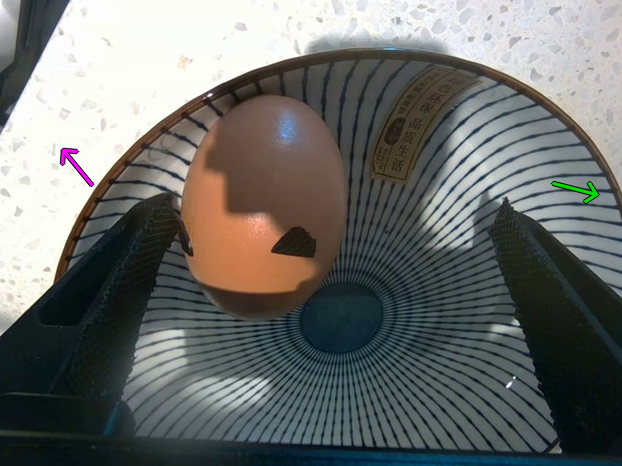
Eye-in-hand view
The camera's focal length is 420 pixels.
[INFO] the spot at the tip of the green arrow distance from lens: 13.3 centimeters
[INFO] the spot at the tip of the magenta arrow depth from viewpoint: 13.2 centimeters
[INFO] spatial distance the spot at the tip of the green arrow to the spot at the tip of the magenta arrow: 17.0 centimeters
